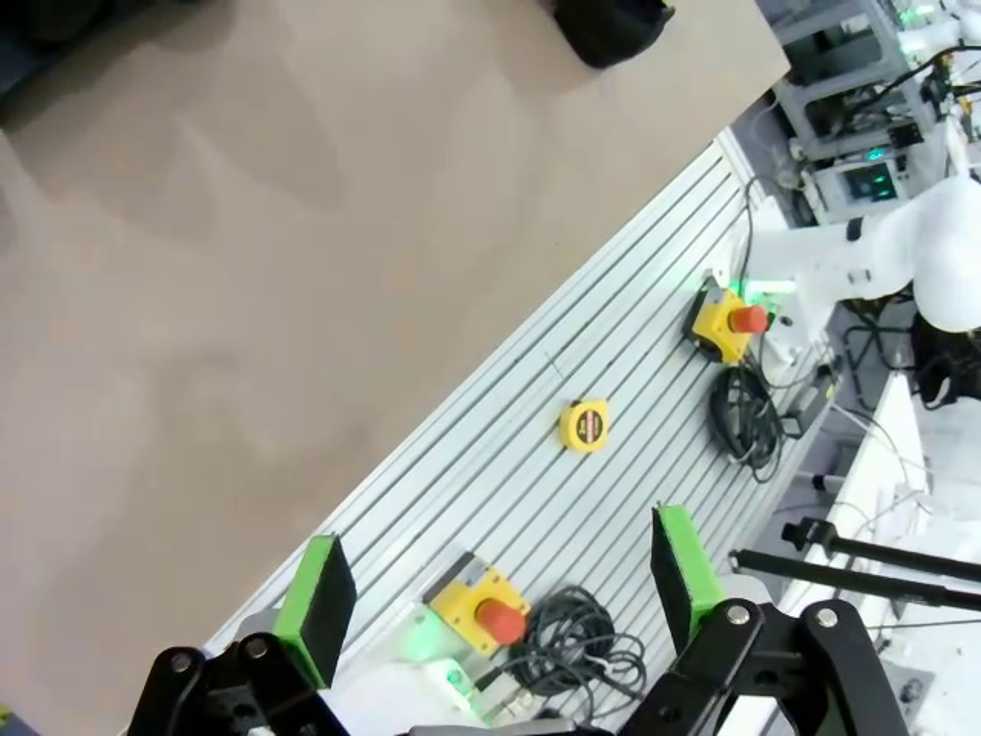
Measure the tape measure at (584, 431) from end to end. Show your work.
Real span ≈ 5.6 cm
Endpoints: (584, 402), (584, 451)
Span in pixels = 451 − 402 = 49 px
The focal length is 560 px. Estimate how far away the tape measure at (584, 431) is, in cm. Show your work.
Distance = focal length × real span ÷ span in pixels = 560 × 5.6 ÷ 49 = 64.0 cm
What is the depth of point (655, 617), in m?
0.737
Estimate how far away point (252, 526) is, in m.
0.350
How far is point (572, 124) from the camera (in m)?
0.478
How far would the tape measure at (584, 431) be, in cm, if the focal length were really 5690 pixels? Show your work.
Distance = focal length × real span ÷ span in pixels = 5690 × 5.6 ÷ 49 = 650.3 cm
